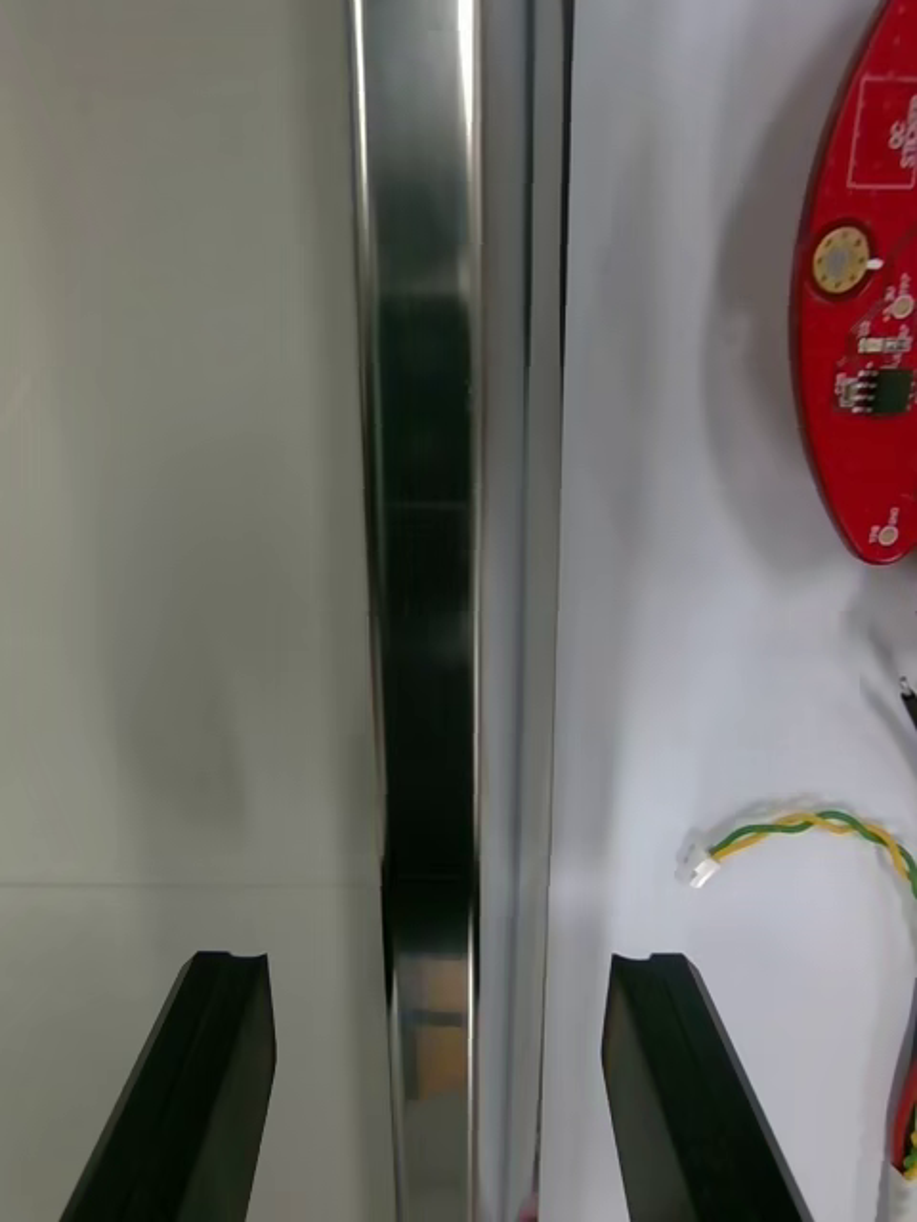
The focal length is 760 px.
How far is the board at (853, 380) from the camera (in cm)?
7.6
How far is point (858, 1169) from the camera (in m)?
0.140
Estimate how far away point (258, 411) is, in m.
0.097
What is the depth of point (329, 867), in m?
0.120
